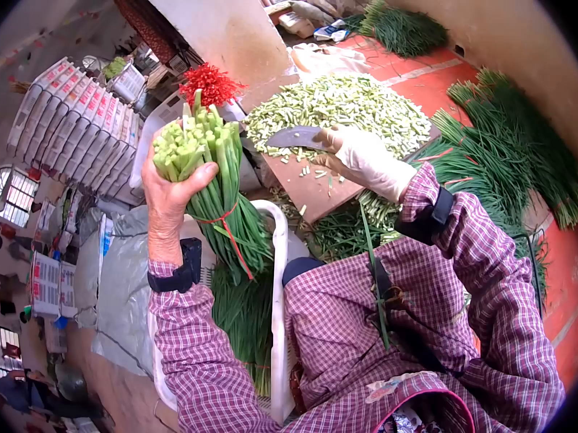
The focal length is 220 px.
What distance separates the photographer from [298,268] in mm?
463

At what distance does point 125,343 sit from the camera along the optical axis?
564 millimetres

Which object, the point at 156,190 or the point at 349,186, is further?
the point at 349,186

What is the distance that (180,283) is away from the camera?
0.834ft

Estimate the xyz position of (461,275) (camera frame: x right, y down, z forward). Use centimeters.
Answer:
(25.7, 8.5, 24.6)

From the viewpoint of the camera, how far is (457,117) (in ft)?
2.518

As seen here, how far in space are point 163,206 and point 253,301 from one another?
640 millimetres

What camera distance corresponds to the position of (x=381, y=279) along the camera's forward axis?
0.452m

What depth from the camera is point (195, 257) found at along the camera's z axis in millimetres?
310

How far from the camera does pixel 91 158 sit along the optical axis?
902mm

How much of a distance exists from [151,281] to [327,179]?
39.2 cm

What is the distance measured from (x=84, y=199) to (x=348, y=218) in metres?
1.918

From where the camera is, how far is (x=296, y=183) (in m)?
0.500

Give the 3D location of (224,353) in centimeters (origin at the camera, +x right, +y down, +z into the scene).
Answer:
(-9.7, 21.3, 28.5)

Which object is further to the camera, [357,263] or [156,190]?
[357,263]

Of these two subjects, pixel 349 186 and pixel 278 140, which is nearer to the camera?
pixel 349 186

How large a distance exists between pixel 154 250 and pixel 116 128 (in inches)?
53.04

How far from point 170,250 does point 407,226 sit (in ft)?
1.060

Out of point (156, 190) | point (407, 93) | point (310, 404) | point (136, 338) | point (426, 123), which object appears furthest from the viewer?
point (407, 93)

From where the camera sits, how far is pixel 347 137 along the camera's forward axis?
294 millimetres

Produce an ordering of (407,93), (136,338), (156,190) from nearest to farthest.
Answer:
1. (156,190)
2. (136,338)
3. (407,93)

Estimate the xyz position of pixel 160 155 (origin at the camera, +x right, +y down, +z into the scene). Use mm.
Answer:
(-132, -64, 195)

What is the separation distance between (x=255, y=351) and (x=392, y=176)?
0.750m
